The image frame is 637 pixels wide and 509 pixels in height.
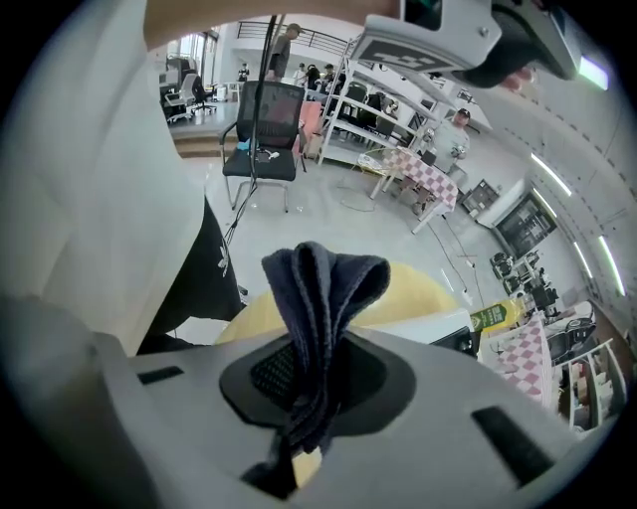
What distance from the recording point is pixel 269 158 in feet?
3.201

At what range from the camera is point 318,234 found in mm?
1277

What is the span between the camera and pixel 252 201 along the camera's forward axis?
50.70 inches

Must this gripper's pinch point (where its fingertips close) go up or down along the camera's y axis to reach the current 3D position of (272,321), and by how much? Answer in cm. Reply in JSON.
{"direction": "down", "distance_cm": 3.8}

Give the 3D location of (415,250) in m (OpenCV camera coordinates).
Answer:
(1.110, -0.001, 1.569)

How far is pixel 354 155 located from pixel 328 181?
0.916 metres

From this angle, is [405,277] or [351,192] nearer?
[405,277]

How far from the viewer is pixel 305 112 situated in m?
1.560

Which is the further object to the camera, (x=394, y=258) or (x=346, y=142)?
(x=346, y=142)

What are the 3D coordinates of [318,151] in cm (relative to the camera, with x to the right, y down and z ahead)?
(-2.8, -154.6, 210.4)

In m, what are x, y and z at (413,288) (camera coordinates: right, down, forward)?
(0.197, 0.082, 0.281)

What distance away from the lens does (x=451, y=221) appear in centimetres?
260.9

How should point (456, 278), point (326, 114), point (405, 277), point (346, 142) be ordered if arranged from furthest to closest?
point (346, 142) > point (326, 114) > point (456, 278) > point (405, 277)

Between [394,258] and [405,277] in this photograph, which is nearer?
[405,277]

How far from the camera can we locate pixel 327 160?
7.497 ft

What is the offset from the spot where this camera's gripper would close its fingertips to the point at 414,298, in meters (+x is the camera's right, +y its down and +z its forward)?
(0.201, 0.047, 0.163)

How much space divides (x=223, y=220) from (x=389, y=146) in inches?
92.53

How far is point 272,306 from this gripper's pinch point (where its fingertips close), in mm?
99

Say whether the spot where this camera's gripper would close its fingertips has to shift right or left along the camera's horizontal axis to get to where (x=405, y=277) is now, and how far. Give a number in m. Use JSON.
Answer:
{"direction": "right", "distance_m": 0.189}

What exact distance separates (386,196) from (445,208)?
93.5cm

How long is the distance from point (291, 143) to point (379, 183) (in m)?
1.201

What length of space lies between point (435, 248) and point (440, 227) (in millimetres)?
808

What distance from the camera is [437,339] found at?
13.5 cm

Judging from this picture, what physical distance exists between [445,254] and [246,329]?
2.455 meters

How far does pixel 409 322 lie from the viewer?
0.151m

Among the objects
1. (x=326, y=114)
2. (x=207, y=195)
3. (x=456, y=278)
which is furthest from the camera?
(x=326, y=114)

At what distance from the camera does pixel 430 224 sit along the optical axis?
2.110 metres
